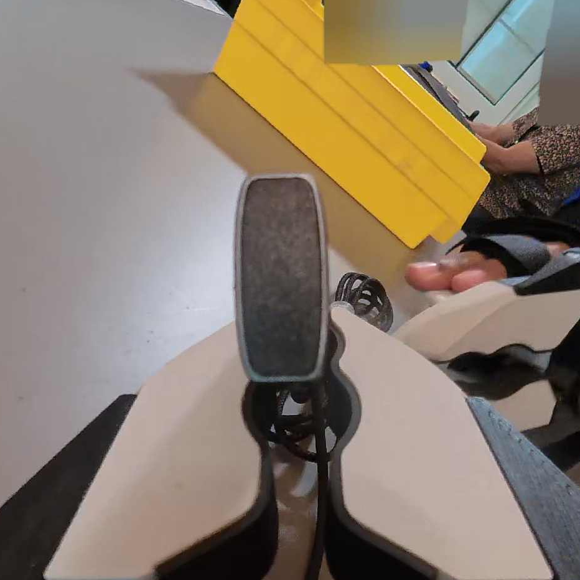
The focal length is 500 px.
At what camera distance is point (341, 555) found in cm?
7.0

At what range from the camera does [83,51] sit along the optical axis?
37.7cm

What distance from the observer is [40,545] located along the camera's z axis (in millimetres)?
65

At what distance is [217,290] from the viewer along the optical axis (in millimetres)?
270

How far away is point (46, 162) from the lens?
10.26 inches

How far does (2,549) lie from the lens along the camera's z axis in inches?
2.57

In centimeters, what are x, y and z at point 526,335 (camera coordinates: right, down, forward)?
(10.0, 2.1, 20.5)

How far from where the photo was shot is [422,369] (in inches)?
3.86

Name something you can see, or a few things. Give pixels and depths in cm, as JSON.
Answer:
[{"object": "yellow bin", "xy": [346, 124], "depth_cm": 49.2}, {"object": "dark grey oblong adapter", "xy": [280, 279], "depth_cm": 8.2}]

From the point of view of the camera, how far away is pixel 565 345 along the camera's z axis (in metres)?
0.229

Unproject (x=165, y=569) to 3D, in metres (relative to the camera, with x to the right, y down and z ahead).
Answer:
(-0.016, 0.036, 0.062)
